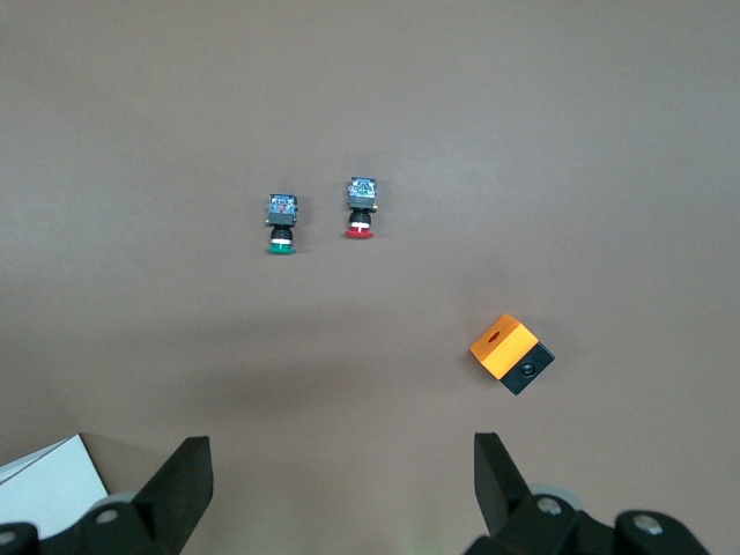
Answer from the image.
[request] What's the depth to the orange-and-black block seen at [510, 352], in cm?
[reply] Roughly 56.0 centimetres from the viewpoint.
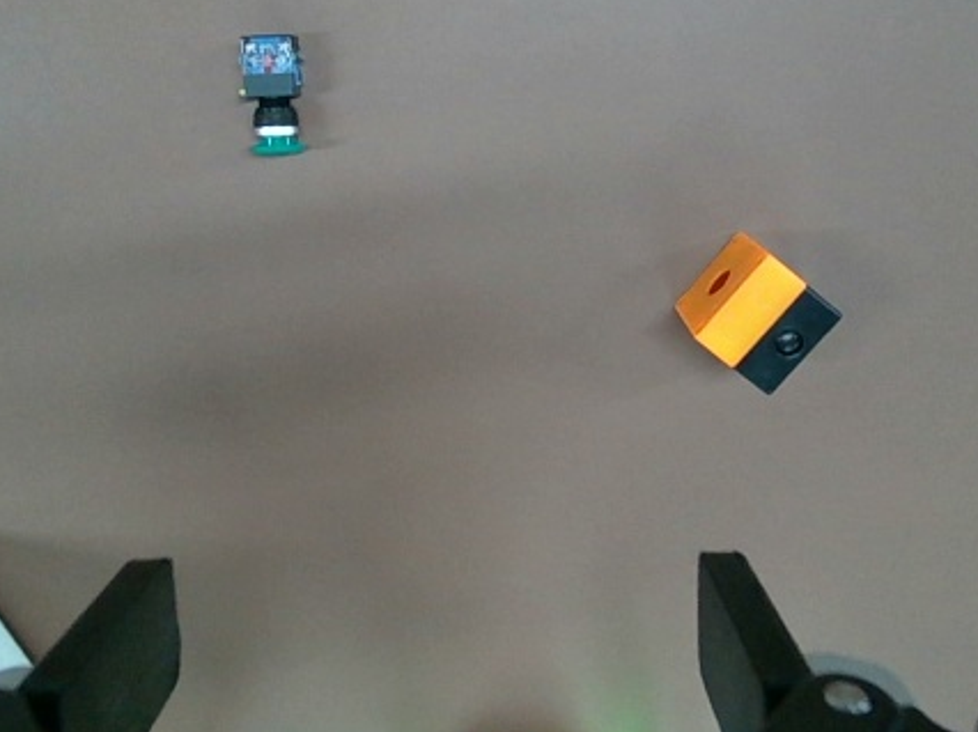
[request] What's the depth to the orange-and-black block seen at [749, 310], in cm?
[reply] Roughly 56.0 centimetres from the viewpoint.
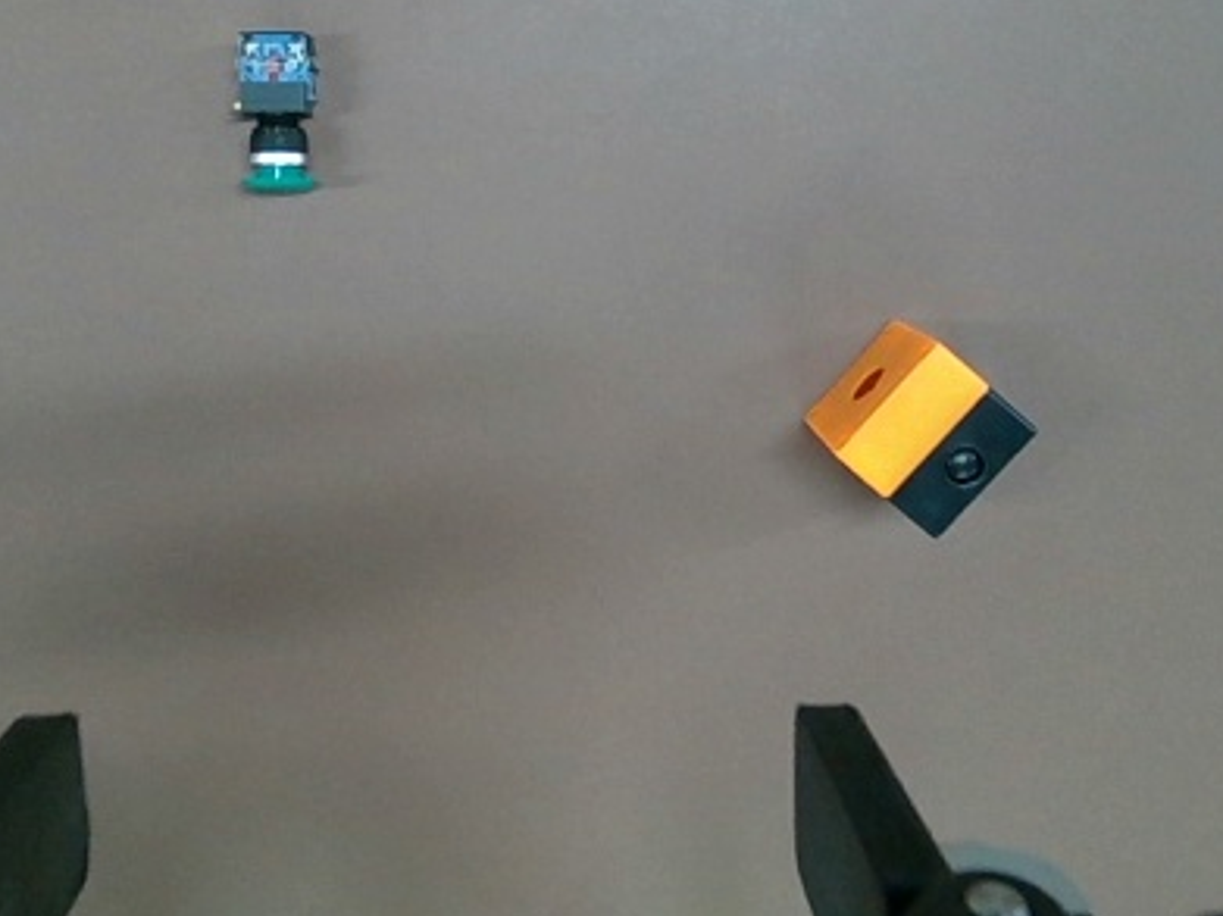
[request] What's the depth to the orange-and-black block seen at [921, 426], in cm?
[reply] Roughly 55.9 centimetres from the viewpoint.
